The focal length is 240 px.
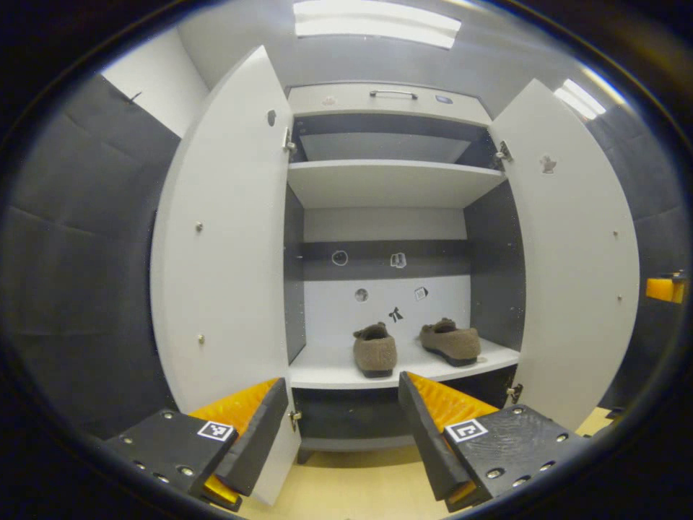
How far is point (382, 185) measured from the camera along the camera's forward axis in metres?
0.519

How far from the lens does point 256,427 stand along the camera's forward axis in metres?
0.078

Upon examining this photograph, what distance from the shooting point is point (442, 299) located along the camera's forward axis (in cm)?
62.1

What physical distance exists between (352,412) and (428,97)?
3.091 ft

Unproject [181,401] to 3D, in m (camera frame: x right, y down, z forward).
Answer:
(-0.123, 0.120, 0.108)

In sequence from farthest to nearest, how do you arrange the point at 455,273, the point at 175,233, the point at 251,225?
the point at 455,273 → the point at 251,225 → the point at 175,233

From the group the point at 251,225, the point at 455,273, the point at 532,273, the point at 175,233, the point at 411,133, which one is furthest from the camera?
the point at 455,273

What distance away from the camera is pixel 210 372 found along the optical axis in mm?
152

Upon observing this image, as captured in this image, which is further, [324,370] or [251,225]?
[324,370]

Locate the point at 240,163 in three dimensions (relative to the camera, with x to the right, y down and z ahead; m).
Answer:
(-0.124, -0.131, 0.232)

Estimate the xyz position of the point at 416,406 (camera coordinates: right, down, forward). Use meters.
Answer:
(0.038, 0.088, 0.097)

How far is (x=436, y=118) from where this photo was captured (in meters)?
0.422

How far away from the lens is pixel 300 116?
1.465 ft

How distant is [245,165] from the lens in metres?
0.247

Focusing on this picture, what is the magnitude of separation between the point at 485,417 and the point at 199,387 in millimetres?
197

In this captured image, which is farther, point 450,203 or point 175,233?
point 450,203

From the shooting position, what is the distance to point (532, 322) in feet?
1.136

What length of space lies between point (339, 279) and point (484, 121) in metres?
0.638

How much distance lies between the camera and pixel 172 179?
129 mm

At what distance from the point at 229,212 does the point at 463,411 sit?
268mm

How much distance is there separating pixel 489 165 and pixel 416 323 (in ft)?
1.755

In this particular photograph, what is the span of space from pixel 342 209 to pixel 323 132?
26.6 centimetres

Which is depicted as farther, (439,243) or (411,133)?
(439,243)
